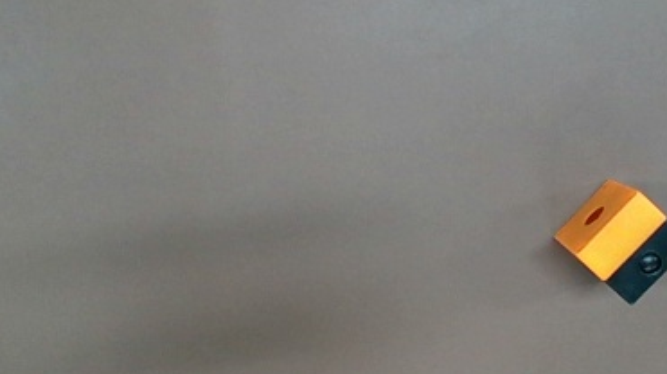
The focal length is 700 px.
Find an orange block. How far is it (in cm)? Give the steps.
Location: (613, 225)
Edges: (579, 258), (643, 194)
Apparent size = √((643 - 579)² + (258 - 194)²) = 91 px
True size ≈ 7.0 cm
Distance from the camera = focal length · true size / apparent size = 700 · 7.0 / 91 = 53.8 cm
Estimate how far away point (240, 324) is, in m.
0.650
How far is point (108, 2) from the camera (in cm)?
59.2
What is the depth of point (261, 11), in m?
0.591
